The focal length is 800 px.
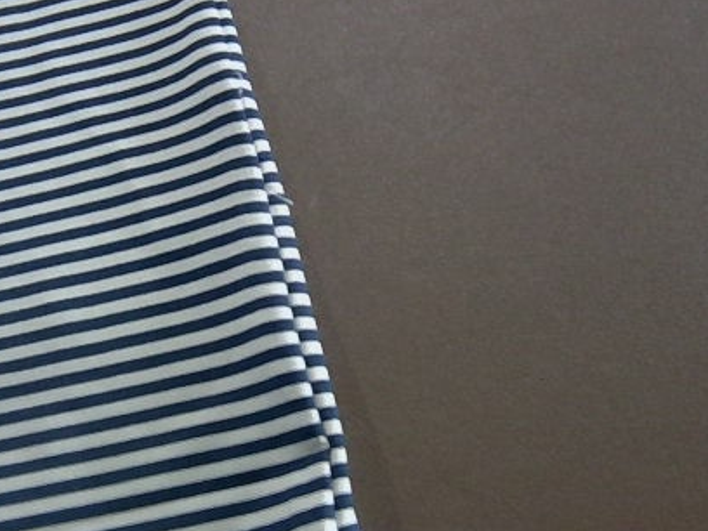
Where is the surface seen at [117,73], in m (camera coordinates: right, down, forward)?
(-0.066, -0.053, 0.220)

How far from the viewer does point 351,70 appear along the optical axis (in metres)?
0.22

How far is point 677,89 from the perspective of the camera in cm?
21.0

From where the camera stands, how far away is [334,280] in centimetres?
19.6

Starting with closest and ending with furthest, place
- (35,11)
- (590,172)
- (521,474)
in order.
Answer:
(521,474) → (590,172) → (35,11)

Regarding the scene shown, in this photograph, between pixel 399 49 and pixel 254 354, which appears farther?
pixel 399 49

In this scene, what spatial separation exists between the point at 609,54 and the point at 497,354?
0.284ft

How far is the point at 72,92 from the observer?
21.9cm

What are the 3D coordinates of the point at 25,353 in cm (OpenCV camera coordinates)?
(-8.1, 2.2, 19.1)

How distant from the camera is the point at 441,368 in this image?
0.613ft

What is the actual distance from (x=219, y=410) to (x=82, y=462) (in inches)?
1.34

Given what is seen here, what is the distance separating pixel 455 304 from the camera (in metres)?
0.19

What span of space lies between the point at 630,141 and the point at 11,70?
0.17m

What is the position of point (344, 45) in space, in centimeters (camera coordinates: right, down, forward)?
(-0.3, -6.0, 22.1)

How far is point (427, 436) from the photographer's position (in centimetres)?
18.1

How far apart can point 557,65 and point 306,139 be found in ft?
0.22

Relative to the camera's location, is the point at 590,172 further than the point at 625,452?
Yes

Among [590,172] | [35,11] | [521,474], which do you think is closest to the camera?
[521,474]

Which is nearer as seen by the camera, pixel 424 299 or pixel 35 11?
pixel 424 299

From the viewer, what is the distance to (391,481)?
17.8cm

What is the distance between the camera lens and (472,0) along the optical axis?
0.736 feet

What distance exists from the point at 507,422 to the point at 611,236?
0.05m

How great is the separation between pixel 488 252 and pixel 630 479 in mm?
60
